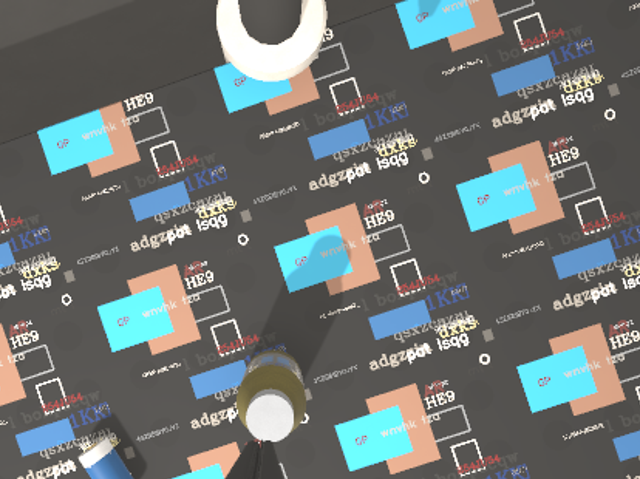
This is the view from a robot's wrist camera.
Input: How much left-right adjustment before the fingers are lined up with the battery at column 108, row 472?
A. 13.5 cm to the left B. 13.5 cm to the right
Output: A.
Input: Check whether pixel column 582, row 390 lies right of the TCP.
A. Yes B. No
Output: A.
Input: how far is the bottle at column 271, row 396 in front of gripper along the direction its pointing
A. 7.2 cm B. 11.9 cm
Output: B.
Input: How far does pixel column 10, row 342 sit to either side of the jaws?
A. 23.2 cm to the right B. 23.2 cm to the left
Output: B.
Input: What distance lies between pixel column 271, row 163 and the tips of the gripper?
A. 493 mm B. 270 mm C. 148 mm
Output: B.
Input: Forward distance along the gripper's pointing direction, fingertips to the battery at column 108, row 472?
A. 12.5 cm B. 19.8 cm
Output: B.
